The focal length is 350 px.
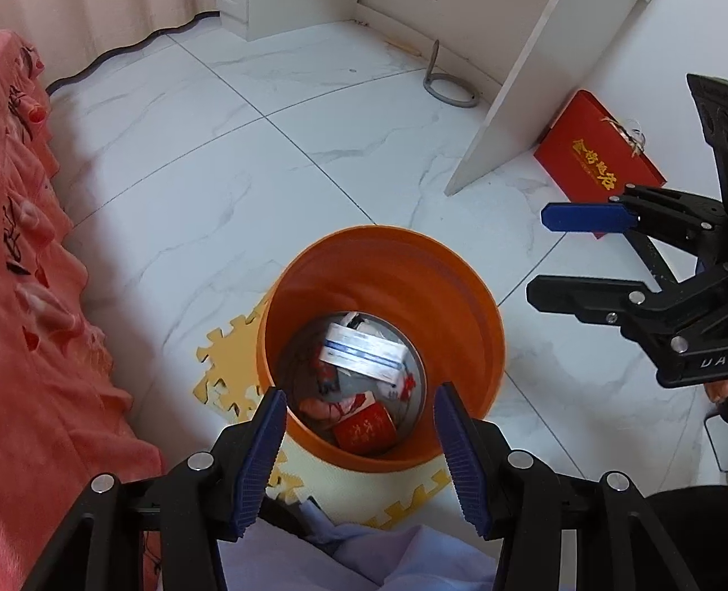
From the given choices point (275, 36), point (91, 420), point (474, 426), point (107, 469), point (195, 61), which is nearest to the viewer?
point (474, 426)

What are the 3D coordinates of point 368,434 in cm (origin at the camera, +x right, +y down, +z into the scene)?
(0.7, 19.1, 45.2)

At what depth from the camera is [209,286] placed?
2.091 ft

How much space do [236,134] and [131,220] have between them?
357 millimetres

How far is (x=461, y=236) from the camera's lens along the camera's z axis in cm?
79.2

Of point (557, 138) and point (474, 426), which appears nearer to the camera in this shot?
point (474, 426)

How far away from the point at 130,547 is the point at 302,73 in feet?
4.044

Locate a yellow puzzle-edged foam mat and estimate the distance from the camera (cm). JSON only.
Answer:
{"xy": [226, 360], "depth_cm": 53.1}

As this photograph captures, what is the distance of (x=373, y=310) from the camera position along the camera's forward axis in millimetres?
528

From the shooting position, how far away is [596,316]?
11.6 cm

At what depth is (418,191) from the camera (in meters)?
0.824

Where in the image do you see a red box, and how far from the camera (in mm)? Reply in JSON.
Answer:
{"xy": [595, 152], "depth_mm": 782}

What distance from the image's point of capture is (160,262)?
0.637 metres

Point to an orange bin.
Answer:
(305, 287)

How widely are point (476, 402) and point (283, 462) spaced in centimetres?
33.2

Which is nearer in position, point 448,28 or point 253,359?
point 253,359

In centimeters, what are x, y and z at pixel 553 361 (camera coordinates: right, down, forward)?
(43.7, 14.6, 70.3)

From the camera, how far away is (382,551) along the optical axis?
0.333m

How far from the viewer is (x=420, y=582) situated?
0.648 ft

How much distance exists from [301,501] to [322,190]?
0.641 metres
